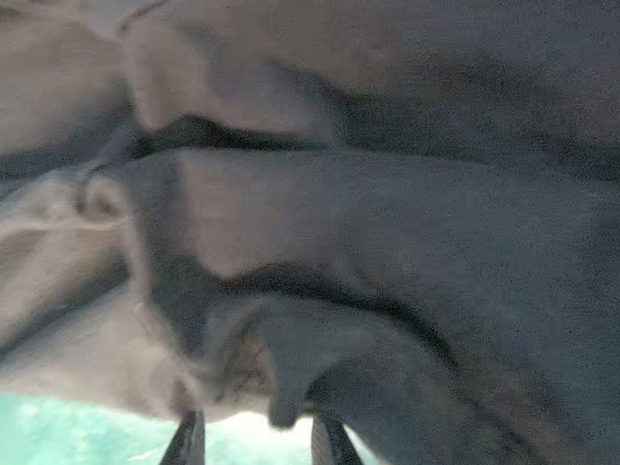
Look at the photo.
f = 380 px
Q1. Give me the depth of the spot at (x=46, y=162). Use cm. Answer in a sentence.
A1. The z-distance from the camera to the spot at (x=46, y=162) is 11.2 centimetres.

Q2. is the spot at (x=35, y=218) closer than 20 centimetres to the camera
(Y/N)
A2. Y

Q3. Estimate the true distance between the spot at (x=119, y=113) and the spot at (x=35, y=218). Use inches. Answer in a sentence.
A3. The distance of the spot at (x=119, y=113) from the spot at (x=35, y=218) is about 1.7 inches.

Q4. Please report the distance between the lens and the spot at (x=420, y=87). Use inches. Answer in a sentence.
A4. Looking through the camera, the spot at (x=420, y=87) is about 4.5 inches away.

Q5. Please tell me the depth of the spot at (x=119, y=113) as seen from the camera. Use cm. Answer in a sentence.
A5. The spot at (x=119, y=113) appears at a camera distance of 11.2 centimetres.

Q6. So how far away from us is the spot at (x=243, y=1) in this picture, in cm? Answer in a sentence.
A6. From where the picture was taken, the spot at (x=243, y=1) is about 9.8 centimetres away.

